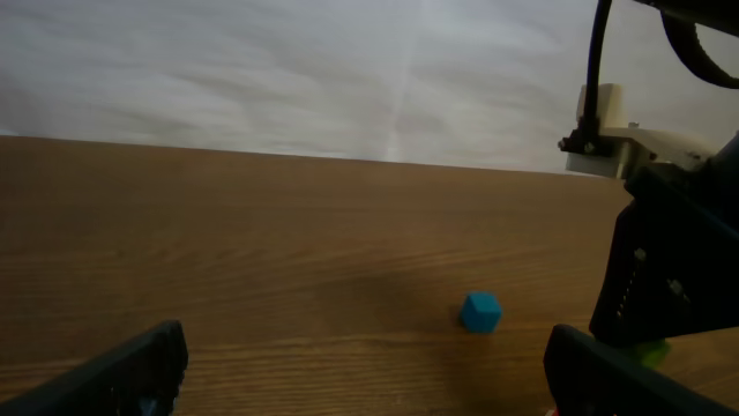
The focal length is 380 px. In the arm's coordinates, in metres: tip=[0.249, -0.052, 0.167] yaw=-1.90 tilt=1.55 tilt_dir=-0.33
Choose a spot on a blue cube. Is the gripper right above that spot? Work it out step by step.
Blue cube: at (480, 312)
Where the gripper would land: below the picture
Gap right in the picture: about 0.126 m
Gap up in the picture: about 0.198 m
Picture right, in the arm's axes = (cos(yaw), sin(yaw)) = (cos(-1.90), sin(-1.90)) = (-0.323, -0.946)
Picture up, in the arm's axes = (-sin(yaw), cos(yaw)) = (0.946, -0.323)
Move = gap right * picture right + gap up * picture up = 0.126 * (-0.323, -0.946) + 0.198 * (0.946, -0.323) = (0.147, -0.183) m
New position = tip + move = (0.249, -0.052) + (0.147, -0.183) = (0.396, -0.235) m
Distance to move = sqrt(0.147^2 + (-0.183)^2) = 0.235 m
Lined up (within 0.02 m)? 0.235 >= 0.02, so no
